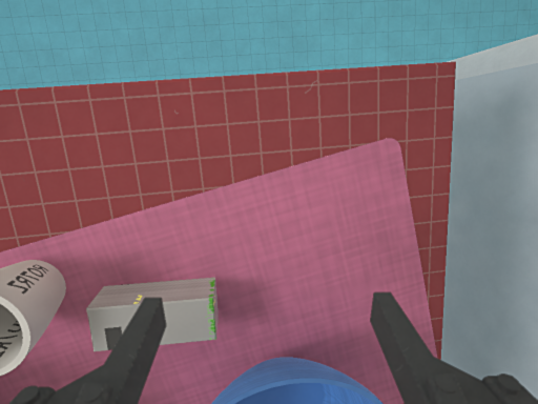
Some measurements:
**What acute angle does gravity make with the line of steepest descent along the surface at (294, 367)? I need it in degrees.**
23

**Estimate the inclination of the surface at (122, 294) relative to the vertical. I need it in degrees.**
0

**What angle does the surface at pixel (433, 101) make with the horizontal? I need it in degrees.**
0

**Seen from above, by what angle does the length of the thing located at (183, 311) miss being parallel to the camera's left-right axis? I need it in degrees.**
2

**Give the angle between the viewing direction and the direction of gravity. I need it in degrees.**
14

